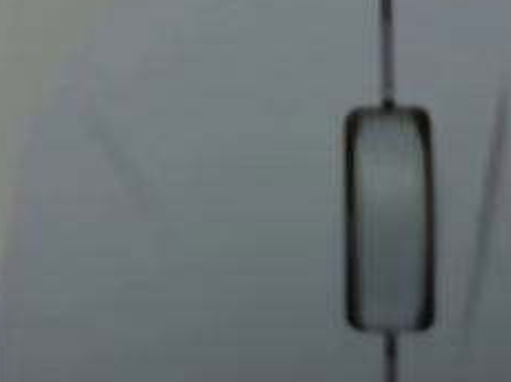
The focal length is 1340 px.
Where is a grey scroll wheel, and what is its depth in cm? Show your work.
Pixel: (387, 138)
Edge pixels: (389, 107), (389, 332)
Size in pixels = 332 − 107 = 225 px
Actual size ≈ 1.6 cm
Depth = focal length × actual size ÷ size in pixels = 1340 × 1.6 ÷ 225 = 9.5 cm
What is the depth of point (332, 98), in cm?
10.0
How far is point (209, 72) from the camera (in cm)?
10.1
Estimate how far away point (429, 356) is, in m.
0.097
